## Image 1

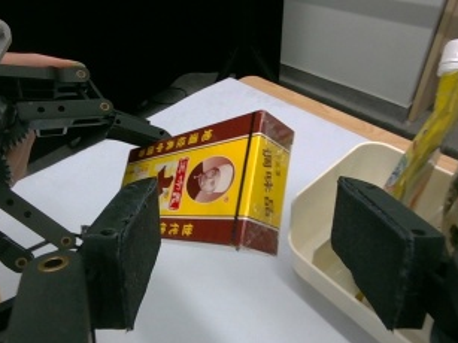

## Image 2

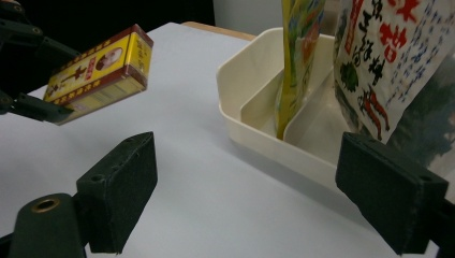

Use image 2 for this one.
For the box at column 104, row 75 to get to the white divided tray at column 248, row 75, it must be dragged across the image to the right.
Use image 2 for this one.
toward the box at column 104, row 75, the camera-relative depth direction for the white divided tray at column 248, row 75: closer
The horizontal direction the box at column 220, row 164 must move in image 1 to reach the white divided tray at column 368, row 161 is right.
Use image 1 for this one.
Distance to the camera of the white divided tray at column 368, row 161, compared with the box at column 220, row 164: farther.
